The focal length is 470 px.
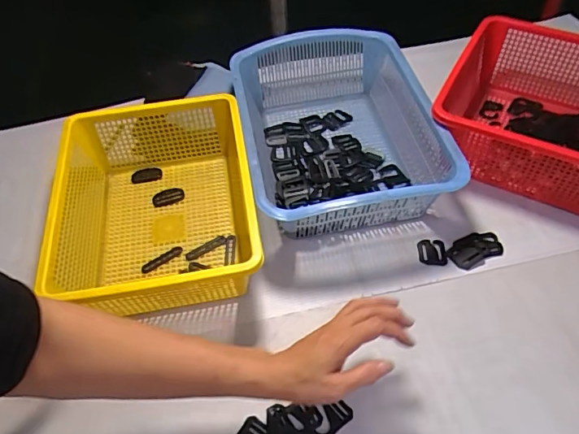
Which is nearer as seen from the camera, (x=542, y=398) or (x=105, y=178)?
(x=542, y=398)

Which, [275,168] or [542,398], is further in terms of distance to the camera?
[275,168]

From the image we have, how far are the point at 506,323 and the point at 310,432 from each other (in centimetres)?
26.0

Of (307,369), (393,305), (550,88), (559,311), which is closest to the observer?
(307,369)

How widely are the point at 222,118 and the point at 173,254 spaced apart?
0.683 feet

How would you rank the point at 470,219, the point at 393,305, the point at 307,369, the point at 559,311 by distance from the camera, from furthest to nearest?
the point at 470,219
the point at 559,311
the point at 393,305
the point at 307,369

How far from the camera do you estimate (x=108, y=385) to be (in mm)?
403

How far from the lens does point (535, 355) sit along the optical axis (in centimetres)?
53.0

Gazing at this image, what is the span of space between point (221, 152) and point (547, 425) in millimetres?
540

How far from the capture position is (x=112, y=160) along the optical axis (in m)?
0.709

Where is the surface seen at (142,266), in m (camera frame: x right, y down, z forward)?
(-0.193, 0.065, 0.624)

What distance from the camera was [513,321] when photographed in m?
0.554

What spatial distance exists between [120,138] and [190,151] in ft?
0.331

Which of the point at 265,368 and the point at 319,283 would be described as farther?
the point at 319,283

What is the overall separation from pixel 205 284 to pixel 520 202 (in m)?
0.441

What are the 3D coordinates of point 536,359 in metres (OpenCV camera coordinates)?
(0.274, 0.159, 0.528)

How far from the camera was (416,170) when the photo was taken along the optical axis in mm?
675

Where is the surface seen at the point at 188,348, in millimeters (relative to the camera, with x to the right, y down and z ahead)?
(-90, 116, 421)

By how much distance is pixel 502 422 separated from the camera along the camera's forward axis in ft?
1.592

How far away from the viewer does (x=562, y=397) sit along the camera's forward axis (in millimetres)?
498

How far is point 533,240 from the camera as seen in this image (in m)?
0.631

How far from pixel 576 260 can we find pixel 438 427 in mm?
290

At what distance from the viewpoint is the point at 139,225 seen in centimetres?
66.7
